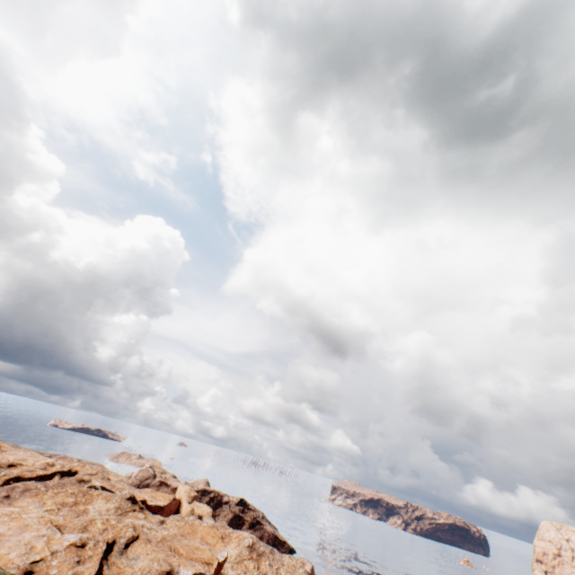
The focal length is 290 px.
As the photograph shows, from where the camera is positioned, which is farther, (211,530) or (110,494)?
(110,494)

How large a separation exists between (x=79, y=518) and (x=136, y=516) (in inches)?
408

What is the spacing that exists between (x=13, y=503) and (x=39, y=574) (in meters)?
19.2

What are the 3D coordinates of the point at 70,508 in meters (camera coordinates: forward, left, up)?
(46.56, 35.14, -35.72)

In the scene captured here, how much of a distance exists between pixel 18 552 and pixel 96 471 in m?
47.9

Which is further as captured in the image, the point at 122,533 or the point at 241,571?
the point at 241,571

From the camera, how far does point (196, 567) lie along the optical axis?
1426 inches

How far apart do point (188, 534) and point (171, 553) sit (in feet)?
39.3

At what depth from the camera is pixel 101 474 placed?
6962 cm

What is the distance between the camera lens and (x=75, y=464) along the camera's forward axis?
228 ft

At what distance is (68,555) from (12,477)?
3684 cm

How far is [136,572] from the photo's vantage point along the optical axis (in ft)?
109

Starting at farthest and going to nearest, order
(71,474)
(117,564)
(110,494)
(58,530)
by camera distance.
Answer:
(71,474) > (110,494) > (58,530) > (117,564)

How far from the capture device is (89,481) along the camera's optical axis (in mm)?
59312

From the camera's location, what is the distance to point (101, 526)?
37.9 m

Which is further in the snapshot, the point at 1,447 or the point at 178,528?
the point at 1,447

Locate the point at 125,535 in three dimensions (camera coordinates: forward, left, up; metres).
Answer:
(38.34, 21.63, -33.01)

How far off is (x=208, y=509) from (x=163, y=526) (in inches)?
1387

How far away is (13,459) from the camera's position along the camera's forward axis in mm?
61875

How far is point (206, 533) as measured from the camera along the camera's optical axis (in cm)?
4819

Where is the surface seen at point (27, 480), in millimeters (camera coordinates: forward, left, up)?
(56562, 51171, -37915)

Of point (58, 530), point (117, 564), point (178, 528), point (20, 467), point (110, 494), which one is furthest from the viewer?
point (20, 467)

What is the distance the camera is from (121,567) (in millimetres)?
34094
